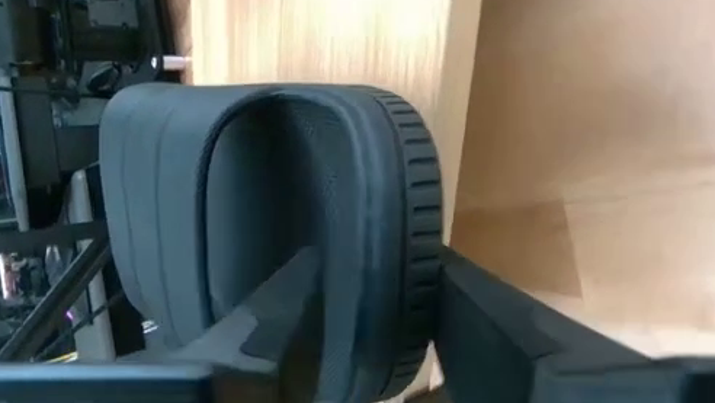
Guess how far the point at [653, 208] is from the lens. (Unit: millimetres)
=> Looks like 128 millimetres.
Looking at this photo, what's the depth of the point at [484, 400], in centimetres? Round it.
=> Its depth is about 7 centimetres.
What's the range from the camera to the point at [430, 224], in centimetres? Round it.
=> It's roughly 9 centimetres from the lens.
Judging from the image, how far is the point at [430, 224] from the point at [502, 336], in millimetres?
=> Close to 30 millimetres.
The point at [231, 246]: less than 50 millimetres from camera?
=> no
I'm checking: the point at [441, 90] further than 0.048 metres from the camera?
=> yes
